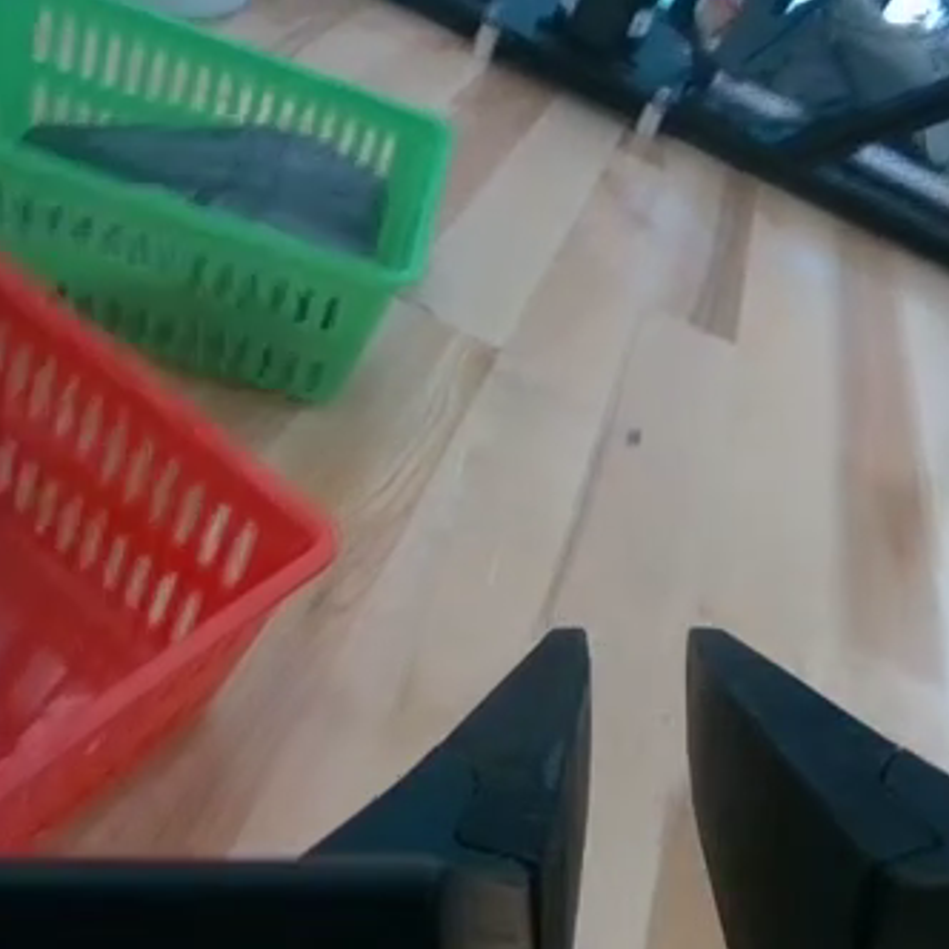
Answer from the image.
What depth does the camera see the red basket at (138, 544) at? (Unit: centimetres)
19.2 cm
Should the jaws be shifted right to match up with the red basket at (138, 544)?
no
